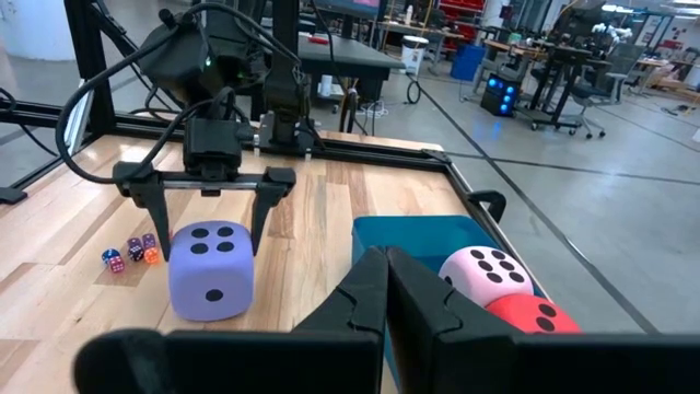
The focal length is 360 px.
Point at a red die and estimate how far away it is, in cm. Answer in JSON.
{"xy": [536, 316], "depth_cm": 34.4}
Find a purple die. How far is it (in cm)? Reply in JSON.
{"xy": [210, 267], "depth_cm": 34.0}
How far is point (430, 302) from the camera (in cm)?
6.9
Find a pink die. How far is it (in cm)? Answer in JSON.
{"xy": [479, 269], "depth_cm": 39.4}
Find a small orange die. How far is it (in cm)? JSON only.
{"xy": [151, 257], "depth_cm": 43.5}
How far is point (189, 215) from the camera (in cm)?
53.1
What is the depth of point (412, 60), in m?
5.19
